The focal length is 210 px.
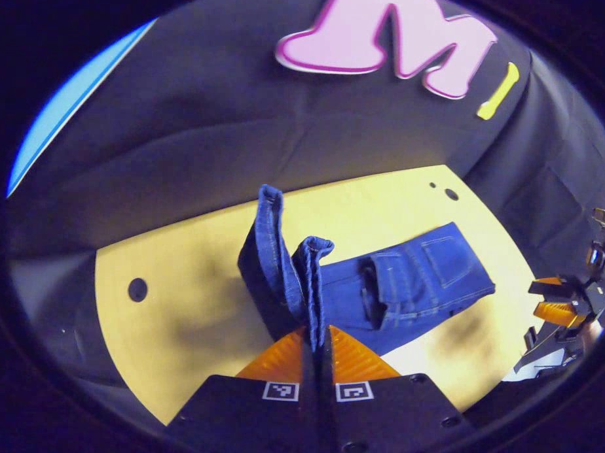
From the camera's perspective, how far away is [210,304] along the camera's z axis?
11.23 inches

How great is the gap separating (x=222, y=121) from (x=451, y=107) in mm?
363

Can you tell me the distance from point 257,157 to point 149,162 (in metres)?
0.137

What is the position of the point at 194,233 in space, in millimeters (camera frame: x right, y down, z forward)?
(-201, 14, 351)

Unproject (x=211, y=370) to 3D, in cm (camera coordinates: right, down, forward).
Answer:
(-14.4, 24.4, 22.3)

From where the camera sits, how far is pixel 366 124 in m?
0.251

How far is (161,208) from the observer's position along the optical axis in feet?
0.861

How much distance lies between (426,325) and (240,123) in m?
0.419

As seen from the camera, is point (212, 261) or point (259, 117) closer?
point (259, 117)

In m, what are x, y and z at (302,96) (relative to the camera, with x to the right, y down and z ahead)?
(-0.003, -0.152, 0.176)

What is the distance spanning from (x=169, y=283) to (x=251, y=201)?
0.233 metres

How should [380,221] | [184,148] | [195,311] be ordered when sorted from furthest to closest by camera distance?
[380,221], [195,311], [184,148]

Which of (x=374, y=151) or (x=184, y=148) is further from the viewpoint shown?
(x=374, y=151)

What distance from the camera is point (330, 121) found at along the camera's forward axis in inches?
8.94

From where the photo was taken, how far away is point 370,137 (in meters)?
0.286

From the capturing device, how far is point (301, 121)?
21.4 cm

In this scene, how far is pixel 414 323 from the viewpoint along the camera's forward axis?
0.269 m

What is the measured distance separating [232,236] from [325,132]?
0.248m

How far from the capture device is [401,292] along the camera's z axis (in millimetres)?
295

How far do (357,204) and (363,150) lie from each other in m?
0.147

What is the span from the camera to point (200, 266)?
32.1 cm

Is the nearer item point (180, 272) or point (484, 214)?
point (180, 272)

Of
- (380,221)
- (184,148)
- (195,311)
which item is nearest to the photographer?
(184,148)
